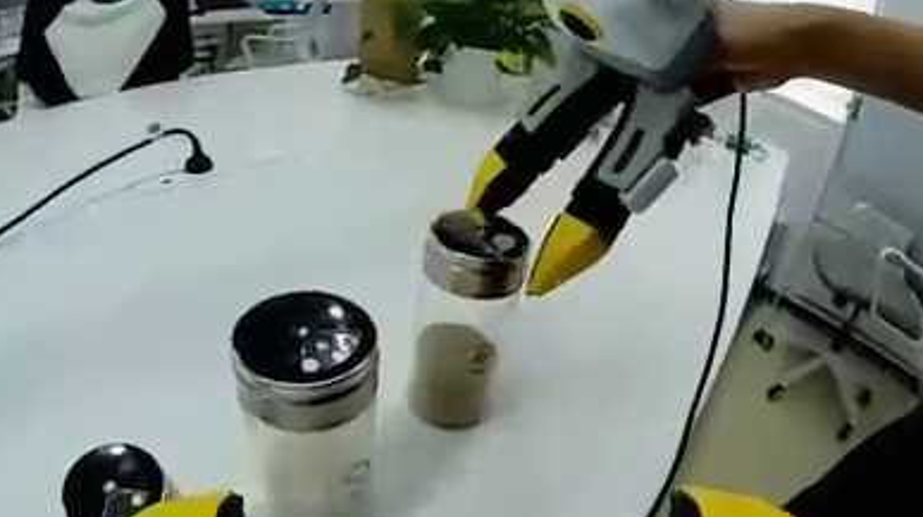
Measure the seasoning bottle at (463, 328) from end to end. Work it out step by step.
Physical size ~ 12.7 cm
Edges: (447, 428), (482, 214)
Apparent size = sqrt((482 - 447)**2 + (428 - 214)**2) = 217 px
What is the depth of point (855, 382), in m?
1.659
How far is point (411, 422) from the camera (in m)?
0.294
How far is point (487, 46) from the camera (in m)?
0.957
